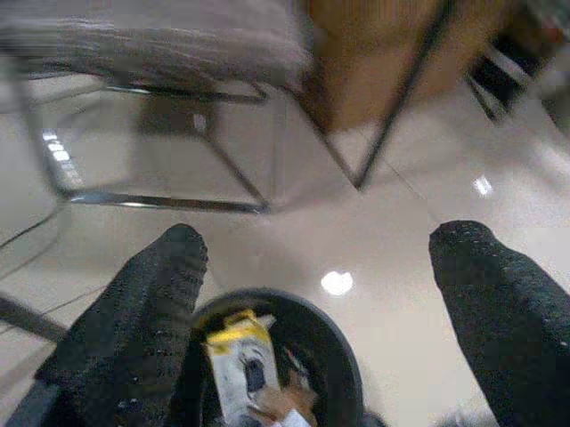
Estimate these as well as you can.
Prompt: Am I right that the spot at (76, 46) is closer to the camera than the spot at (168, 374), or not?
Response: no

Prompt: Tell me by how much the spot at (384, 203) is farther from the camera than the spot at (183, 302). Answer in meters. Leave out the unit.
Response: 0.807

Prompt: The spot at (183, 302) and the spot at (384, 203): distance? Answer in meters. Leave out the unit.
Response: 0.850

